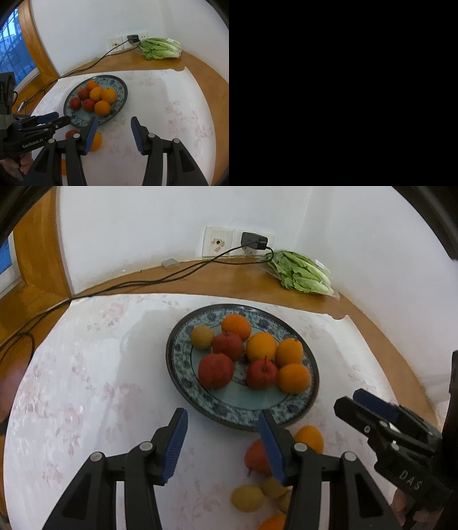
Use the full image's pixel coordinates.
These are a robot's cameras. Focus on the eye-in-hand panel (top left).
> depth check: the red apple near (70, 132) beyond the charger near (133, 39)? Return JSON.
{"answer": false}
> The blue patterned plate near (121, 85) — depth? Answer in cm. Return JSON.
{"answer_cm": 22.2}
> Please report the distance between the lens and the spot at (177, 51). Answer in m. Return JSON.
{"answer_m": 0.269}
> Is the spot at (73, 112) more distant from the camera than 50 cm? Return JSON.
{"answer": false}
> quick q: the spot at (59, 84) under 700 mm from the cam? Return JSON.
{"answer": true}
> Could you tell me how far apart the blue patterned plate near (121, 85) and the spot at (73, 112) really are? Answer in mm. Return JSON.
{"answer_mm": 140}
